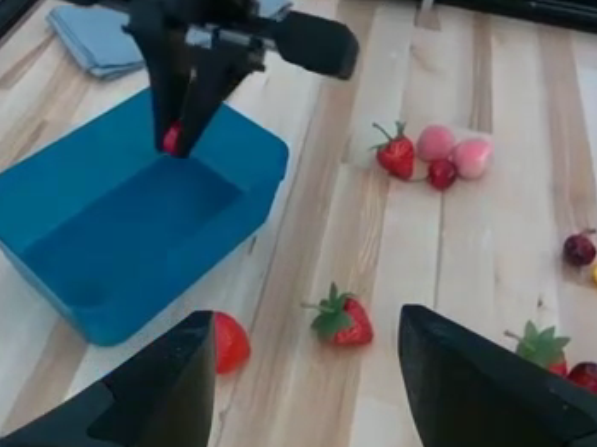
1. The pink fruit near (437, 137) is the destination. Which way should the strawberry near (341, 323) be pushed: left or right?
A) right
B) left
A)
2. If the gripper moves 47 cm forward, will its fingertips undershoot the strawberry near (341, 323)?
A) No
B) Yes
A)
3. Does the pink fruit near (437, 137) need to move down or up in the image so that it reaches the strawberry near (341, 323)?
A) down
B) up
A)
